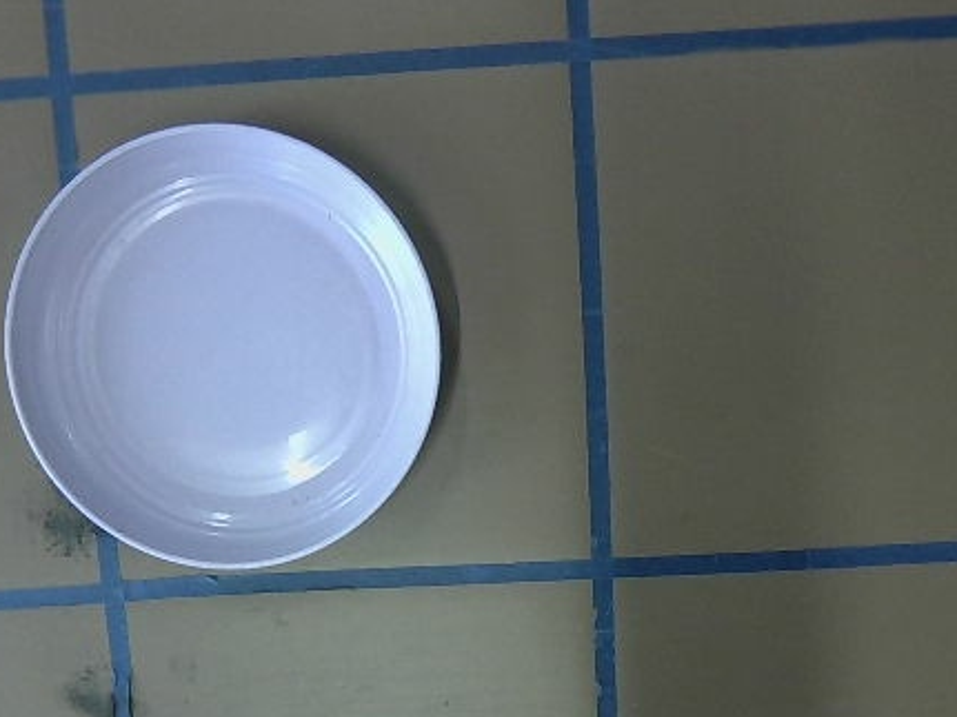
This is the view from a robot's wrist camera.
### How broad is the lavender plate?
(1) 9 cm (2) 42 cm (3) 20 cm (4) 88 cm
3

